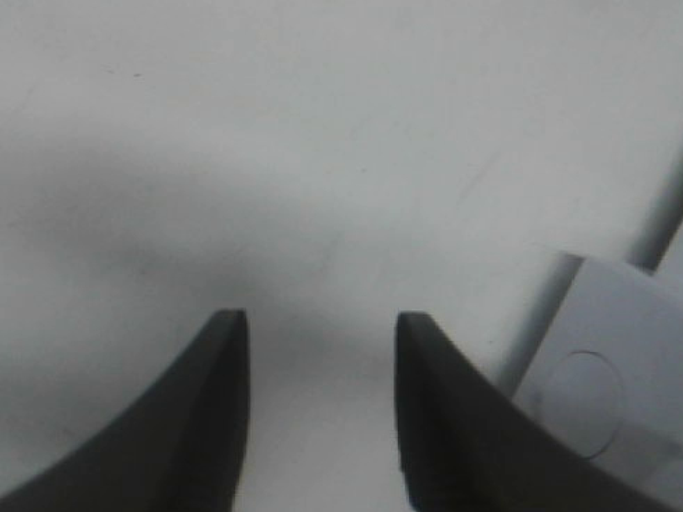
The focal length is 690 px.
### What depth does the camera see the round button located at (580,402) at?
25.1 cm

### how much to move the arm left or right and up or down so it lines up with the round button located at (580,402)
Right by 9.4 cm, down by 9.2 cm

